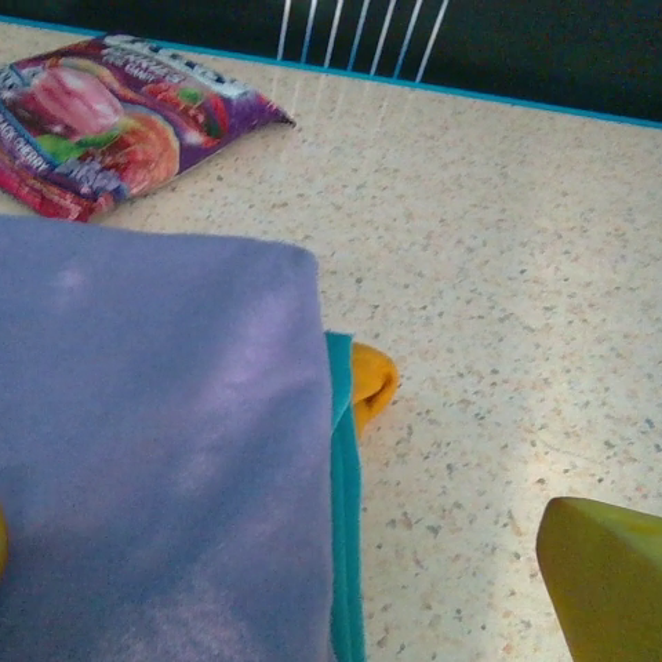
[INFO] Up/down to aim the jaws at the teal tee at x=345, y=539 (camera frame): down
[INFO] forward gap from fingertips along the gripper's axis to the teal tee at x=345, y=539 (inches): 0.8
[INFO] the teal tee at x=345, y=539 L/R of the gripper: right
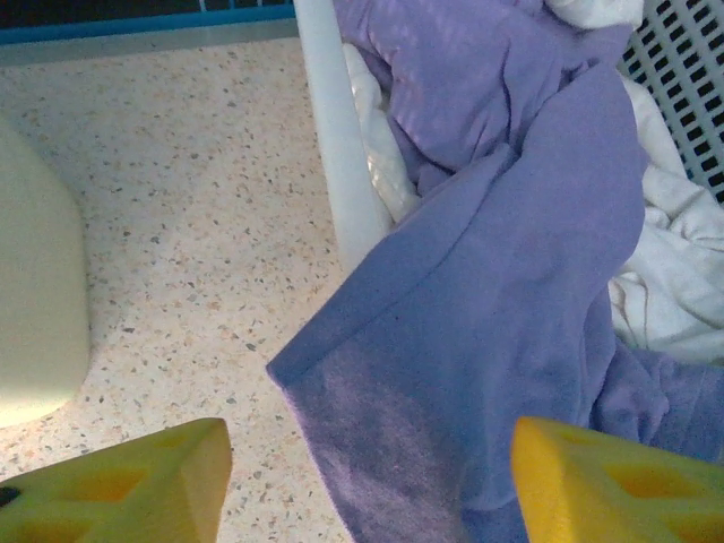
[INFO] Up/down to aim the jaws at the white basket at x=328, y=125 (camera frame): up
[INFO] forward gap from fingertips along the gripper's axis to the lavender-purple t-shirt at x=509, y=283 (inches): 3.3
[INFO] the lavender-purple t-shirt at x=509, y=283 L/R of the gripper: right
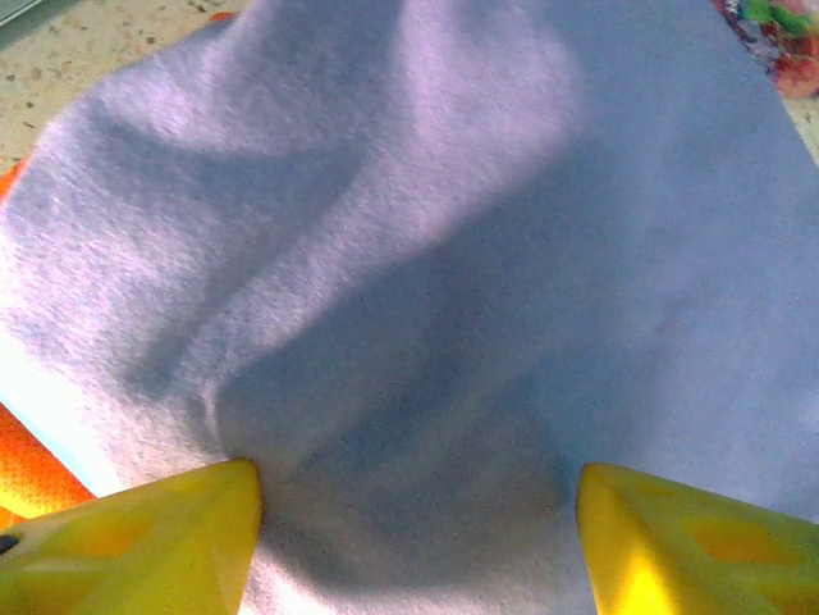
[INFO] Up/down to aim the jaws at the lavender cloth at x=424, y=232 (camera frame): up
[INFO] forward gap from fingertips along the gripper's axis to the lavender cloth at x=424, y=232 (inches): 1.1
